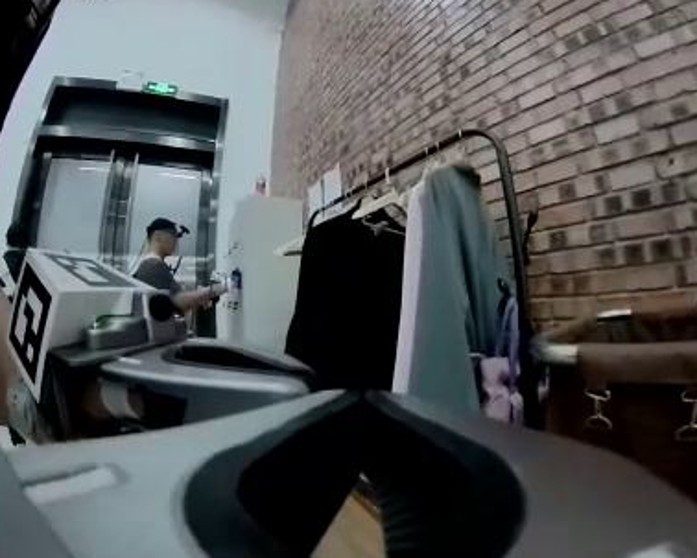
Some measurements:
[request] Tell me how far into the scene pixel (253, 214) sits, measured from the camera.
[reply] 1.886 m
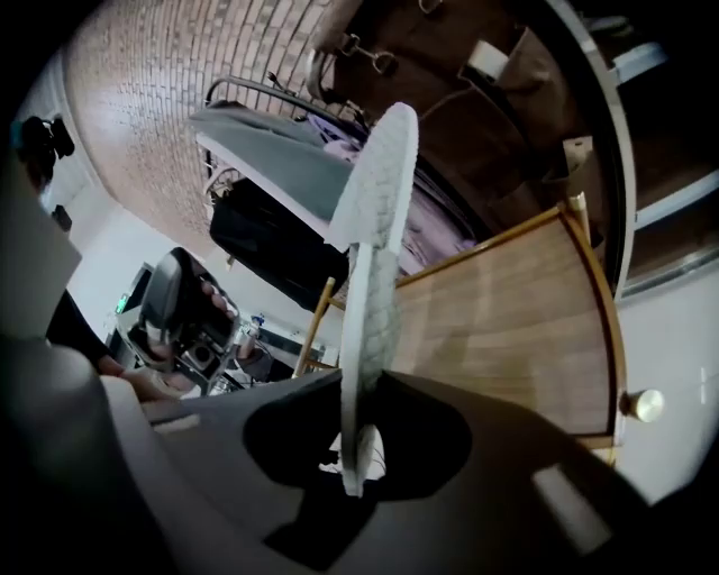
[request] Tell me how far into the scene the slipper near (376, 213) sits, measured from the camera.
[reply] 0.093 m
